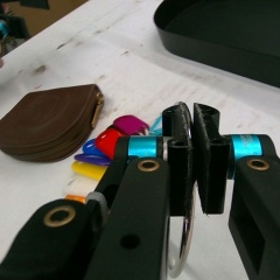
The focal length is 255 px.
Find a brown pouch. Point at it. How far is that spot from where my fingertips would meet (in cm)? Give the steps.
Where the fingertips would meet: at (188, 154), depth ≈ 11.2 cm
Brown pouch: at (45, 122), depth ≈ 23.8 cm
Ahead = object depth − fingertip depth = 23.8 − 11.2 = 12.6 cm
Right of the fingertips ≈ -12.3 cm
Down from the fingertips ≈ -2.2 cm
Distance = √(ahead² + right² + down²) = √(12.6² + (-12.3)² + (-2.2)²) = 17.7 cm
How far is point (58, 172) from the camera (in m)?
0.227
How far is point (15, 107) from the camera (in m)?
0.273
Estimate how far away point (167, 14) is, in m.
0.334
